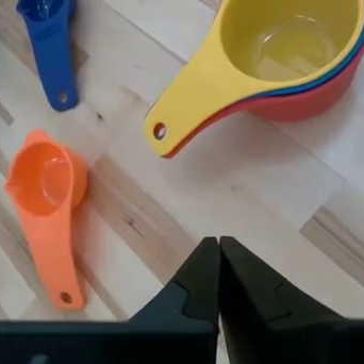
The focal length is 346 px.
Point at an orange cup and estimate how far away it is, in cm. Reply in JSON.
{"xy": [47, 202], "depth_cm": 27.8}
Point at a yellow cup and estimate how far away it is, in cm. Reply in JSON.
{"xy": [286, 48], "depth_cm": 23.4}
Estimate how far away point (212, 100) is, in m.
0.187
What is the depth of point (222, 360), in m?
0.222
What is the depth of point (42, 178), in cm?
28.2
